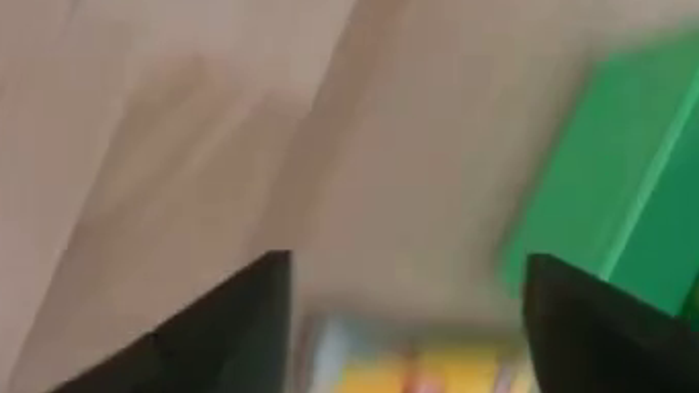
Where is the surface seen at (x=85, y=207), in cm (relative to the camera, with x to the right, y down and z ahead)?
(-7.0, 0.3, 17.8)

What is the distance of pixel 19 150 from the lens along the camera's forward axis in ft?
0.555

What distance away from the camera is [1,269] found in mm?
174

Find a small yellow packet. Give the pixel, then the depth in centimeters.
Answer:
(413, 391), 20.4 centimeters

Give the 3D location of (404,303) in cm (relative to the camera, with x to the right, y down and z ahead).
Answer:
(1.8, 3.5, 22.0)

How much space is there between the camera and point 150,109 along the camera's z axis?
0.178 meters

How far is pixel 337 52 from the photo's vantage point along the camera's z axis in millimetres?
193

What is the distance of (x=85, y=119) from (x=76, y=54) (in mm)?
17

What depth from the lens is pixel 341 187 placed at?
20.3 cm

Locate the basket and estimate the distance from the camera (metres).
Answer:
(691,201), 0.257 metres

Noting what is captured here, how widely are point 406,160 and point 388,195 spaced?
12 millimetres

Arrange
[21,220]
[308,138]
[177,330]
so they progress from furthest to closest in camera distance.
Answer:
[308,138] > [21,220] > [177,330]

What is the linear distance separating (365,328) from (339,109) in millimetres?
71

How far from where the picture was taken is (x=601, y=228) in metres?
0.185

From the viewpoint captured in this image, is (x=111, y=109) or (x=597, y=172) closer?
(x=111, y=109)

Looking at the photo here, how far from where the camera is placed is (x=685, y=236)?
259 millimetres

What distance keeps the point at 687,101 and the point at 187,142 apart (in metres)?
0.136

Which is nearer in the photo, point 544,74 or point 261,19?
point 261,19

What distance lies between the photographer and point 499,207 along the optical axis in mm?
226
